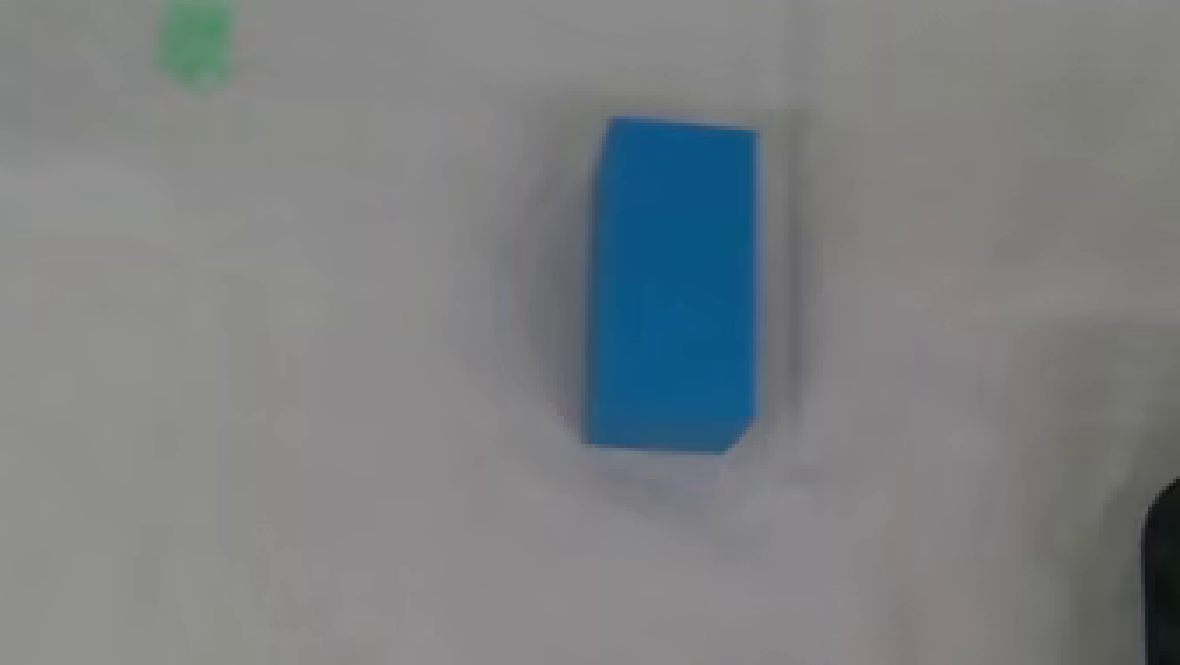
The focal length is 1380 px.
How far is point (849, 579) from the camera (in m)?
0.37
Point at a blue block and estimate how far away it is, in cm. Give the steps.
Position in the image: (674, 358)
Opposite edges: (669, 450), (679, 124)
Apparent size = √((679 − 669)² + (450 − 124)²) = 326 px
Real size ≈ 8.4 cm
Depth = focal length × real size / apparent size = 1380 × 8.4 / 326 = 35.6 cm
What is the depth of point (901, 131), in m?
0.40
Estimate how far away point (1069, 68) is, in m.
0.41
